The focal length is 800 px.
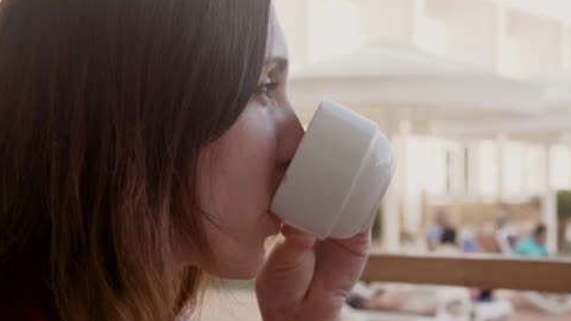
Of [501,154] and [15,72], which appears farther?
[501,154]

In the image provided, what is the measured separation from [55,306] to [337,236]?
1.00ft

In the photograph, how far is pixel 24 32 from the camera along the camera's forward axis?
2.30ft

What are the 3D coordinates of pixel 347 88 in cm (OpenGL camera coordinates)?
(38, 44, -489)

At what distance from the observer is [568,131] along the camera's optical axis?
25.0ft

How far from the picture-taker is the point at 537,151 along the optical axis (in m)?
16.2

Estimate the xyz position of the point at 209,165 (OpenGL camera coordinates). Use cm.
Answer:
(-7, 0, -73)

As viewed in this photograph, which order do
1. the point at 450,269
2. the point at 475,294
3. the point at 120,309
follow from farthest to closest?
the point at 475,294, the point at 450,269, the point at 120,309

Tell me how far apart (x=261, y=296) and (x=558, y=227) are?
31.6ft

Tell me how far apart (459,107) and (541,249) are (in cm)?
197

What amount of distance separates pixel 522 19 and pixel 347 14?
4.39 meters

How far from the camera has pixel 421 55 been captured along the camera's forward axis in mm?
5776

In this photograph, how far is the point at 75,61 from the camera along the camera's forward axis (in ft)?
2.25

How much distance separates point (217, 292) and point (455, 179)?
42.7 ft

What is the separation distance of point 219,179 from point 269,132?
2.8 inches

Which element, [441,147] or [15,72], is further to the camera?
[441,147]

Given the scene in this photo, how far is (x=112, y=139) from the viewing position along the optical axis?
2.27 feet

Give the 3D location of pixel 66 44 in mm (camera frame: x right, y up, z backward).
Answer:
(-188, 100, -687)

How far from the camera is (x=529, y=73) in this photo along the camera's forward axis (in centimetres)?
1493

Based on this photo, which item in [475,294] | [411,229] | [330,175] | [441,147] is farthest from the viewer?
[441,147]

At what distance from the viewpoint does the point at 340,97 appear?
4.85 metres

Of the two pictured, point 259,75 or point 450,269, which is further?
point 450,269

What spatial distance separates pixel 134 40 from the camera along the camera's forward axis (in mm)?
689
